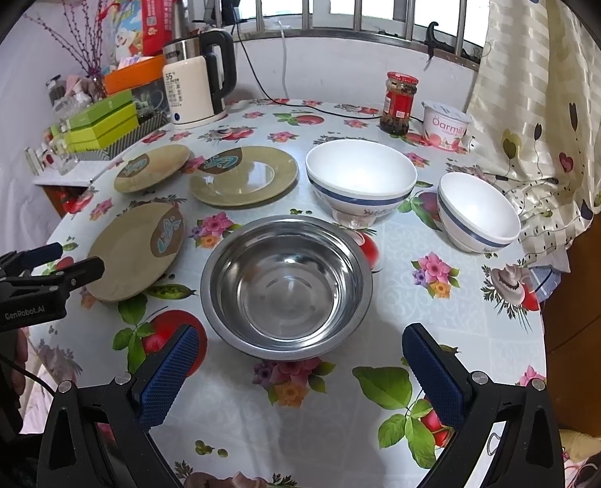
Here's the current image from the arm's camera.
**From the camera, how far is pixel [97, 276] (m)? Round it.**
0.15 m

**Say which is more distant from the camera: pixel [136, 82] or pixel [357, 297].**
Pixel [136, 82]

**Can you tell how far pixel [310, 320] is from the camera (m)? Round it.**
0.19 m

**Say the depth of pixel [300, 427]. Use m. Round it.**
0.14 m

